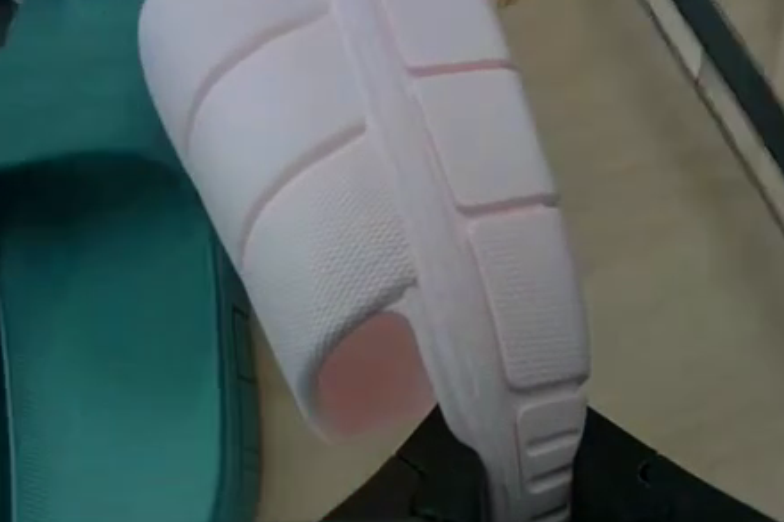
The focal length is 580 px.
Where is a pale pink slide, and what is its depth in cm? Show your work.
Pixel: (337, 95)
Endpoints: (268, 340), (562, 226)
Size in the image = sqrt((562 - 268)^2 + (340 - 226)^2) = 315 px
Real size ≈ 4.5 cm
Distance = focal length * real size / size in the image = 580 * 4.5 / 315 = 8.3 cm
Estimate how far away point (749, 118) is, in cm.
17.0
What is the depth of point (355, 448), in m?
0.202
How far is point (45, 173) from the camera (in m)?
0.199
